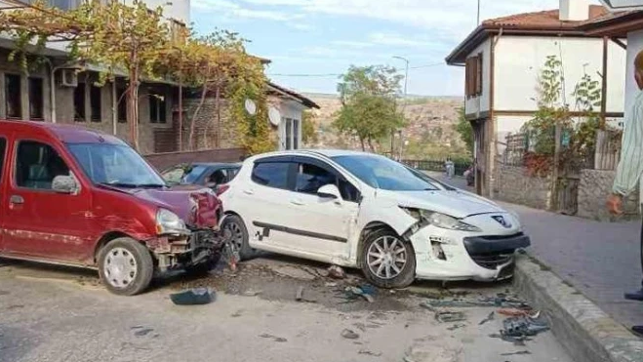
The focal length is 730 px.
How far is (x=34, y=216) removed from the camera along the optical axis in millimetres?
8156

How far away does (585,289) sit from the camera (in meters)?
7.36

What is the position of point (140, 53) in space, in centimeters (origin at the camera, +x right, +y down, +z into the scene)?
(-532, -377, 2132)

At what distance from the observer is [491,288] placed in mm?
8774

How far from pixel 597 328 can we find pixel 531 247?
17.7ft

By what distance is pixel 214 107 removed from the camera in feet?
112

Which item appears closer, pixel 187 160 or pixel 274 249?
pixel 274 249

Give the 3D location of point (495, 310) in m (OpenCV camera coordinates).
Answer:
(1.79, 1.33, 7.72)

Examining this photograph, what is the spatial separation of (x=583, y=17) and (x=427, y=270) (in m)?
21.6

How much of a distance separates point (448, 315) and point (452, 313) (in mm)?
100

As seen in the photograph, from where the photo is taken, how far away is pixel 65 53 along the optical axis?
74.9ft

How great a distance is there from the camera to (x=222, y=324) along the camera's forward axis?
6.85 metres

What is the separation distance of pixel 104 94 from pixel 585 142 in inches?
740

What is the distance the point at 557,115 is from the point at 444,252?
1143 centimetres

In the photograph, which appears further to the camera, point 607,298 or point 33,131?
point 33,131

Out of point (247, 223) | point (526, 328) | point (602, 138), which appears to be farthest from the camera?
point (602, 138)

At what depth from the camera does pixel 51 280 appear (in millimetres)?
8516

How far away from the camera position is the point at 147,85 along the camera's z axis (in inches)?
1225

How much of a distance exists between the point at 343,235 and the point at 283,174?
1.38m

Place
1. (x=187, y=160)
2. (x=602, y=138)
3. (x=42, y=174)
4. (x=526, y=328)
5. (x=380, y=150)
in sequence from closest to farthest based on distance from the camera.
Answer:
(x=526, y=328) < (x=42, y=174) < (x=602, y=138) < (x=187, y=160) < (x=380, y=150)

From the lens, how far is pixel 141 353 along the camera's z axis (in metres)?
5.77

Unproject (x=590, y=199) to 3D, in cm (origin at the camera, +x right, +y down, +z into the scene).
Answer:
(594, 40, 1654)
